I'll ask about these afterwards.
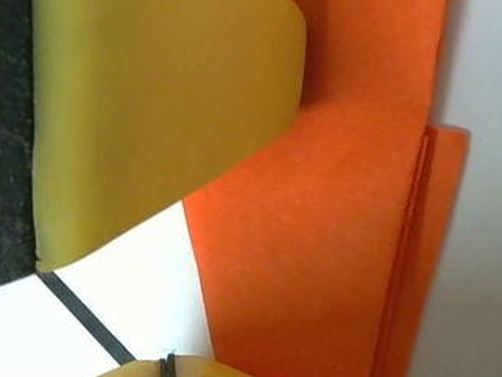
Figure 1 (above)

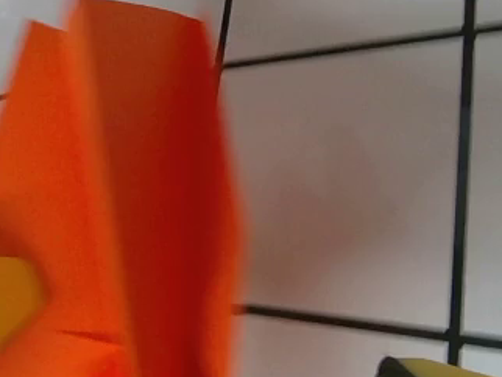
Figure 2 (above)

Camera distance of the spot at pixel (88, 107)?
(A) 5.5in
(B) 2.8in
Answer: (A) 5.5in
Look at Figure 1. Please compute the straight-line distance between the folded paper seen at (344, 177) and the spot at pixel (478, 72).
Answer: 0.8in
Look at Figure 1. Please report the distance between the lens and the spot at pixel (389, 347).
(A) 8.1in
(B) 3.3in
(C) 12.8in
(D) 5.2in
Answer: (B) 3.3in
